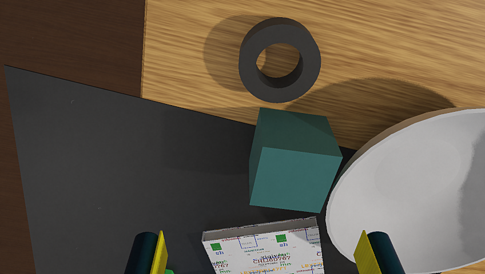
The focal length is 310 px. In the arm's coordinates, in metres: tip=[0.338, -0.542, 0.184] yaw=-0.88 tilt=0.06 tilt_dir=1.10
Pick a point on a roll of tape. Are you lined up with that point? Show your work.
Roll of tape: pixel (287, 82)
Going straight down, the gripper lands at: (255, 92)
Error right in the image: about 0.024 m
Error up in the image: about 0.014 m
Image right, in the arm's axes = (cos(yaw), sin(yaw)) = (cos(-0.88), sin(-0.88)) = (0.637, -0.771)
Image up, in the arm's axes = (-sin(yaw), cos(yaw)) = (0.771, 0.637)
Move = error right * image right + error up * image up = 0.024 * (0.637, -0.771) + 0.014 * (0.771, 0.637) = (0.026, -0.010) m
New position = tip + move = (0.338, -0.542) + (0.026, -0.010) = (0.364, -0.552) m
Distance to move = sqrt(0.026^2 + (-0.010)^2) = 0.028 m
Lined up (within 0.02 m)? 0.028 >= 0.02, so no
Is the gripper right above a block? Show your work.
Block: pixel (292, 160)
Going straight down, the gripper lands at: (255, 92)
Error right in the image: about 0.025 m
Error up in the image: about -0.023 m
Image right, in the arm's axes = (cos(yaw), sin(yaw)) = (cos(-0.88), sin(-0.88)) = (0.637, -0.771)
Image up, in the arm's axes = (-sin(yaw), cos(yaw)) = (0.771, 0.637)
Move = error right * image right + error up * image up = 0.025 * (0.637, -0.771) + (-0.023) * (0.771, 0.637) = (-0.002, -0.034) m
New position = tip + move = (0.338, -0.542) + (-0.002, -0.034) = (0.336, -0.576) m
Distance to move = sqrt((-0.002)^2 + (-0.034)^2) = 0.034 m
Lined up (within 0.02 m)? 0.034 >= 0.02, so no
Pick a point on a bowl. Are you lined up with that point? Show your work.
Bowl: pixel (417, 192)
Going straight down, the gripper lands at: (255, 92)
Error right in the image: about 0.154 m
Error up in the image: about -0.098 m
Image right, in the arm's axes = (cos(yaw), sin(yaw)) = (cos(-0.88), sin(-0.88)) = (0.637, -0.771)
Image up, in the arm's axes = (-sin(yaw), cos(yaw)) = (0.771, 0.637)
Move = error right * image right + error up * image up = 0.154 * (0.637, -0.771) + (-0.098) * (0.771, 0.637) = (0.023, -0.181) m
New position = tip + move = (0.338, -0.542) + (0.023, -0.181) = (0.361, -0.723) m
Distance to move = sqrt(0.023^2 + (-0.181)^2) = 0.182 m
Lined up (within 0.02 m)? 0.182 >= 0.02, so no
